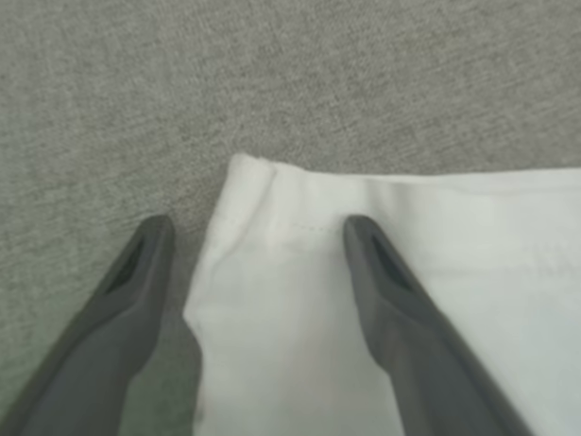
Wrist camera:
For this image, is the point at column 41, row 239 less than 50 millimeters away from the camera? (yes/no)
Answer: no
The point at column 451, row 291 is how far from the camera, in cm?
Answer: 9.6
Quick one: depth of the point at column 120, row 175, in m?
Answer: 0.098
